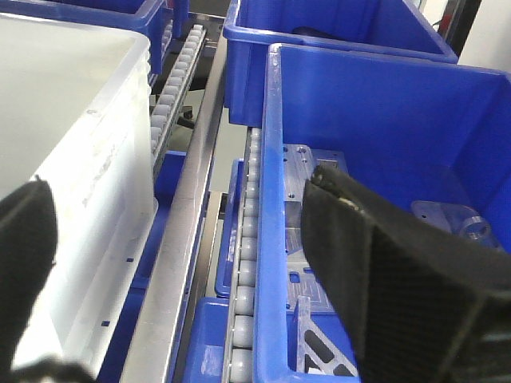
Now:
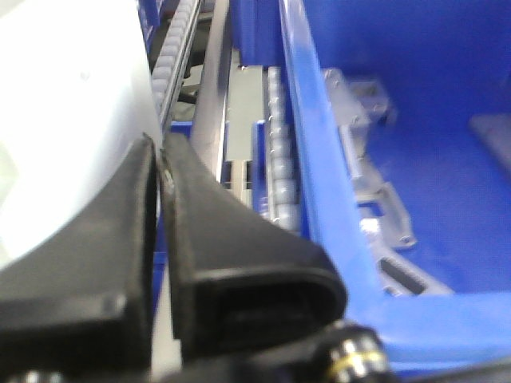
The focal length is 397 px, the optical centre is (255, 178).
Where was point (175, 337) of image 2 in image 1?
out of view
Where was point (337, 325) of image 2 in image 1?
out of view
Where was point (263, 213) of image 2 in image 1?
[233, 264]
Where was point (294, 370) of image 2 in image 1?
out of view
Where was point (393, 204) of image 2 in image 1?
hidden
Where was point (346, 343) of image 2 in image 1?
out of view
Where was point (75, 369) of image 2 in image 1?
on the gripper
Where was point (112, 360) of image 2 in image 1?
on the gripper
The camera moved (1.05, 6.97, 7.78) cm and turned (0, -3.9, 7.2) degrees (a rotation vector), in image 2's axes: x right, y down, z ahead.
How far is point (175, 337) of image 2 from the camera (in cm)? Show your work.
Same point in image 1: out of view, so can't triangulate
Depth by eye ≈ 6.9 cm
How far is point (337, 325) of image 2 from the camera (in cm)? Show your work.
Same point in image 1: out of view, so can't triangulate
Depth by eye ≈ 6.3 cm
